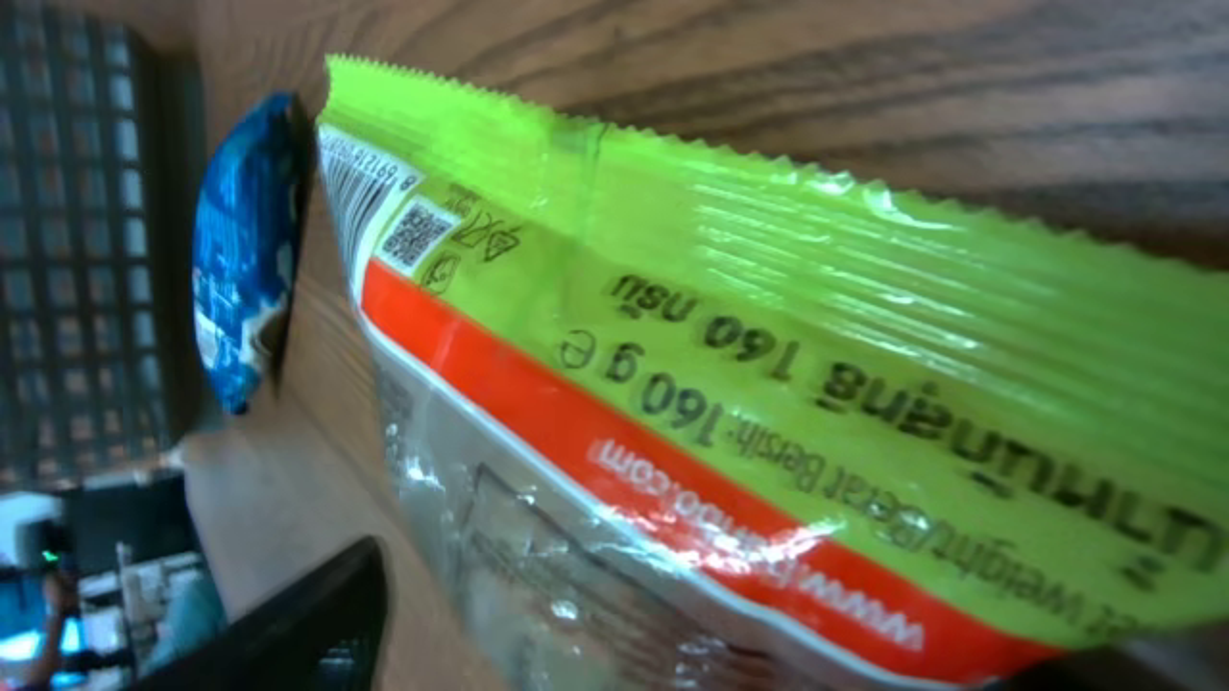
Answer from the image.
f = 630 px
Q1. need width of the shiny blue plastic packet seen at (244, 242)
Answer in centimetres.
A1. My estimate is 4.9 centimetres.

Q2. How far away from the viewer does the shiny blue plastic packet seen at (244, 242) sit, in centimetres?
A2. Estimated at 30.3 centimetres.

